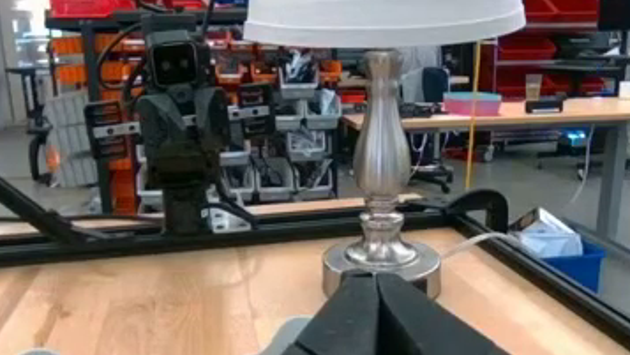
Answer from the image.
Q: Range to the spot at pixel [196, 113]?
A: The spot at pixel [196, 113] sits about 547 millimeters away.
Q: I'd like the distance from the camera to the spot at pixel [230, 327].
A: It's roughly 497 millimeters from the lens.
Q: More than 800 millimeters between the camera and the spot at pixel [369, 105]? True or false?
A: false
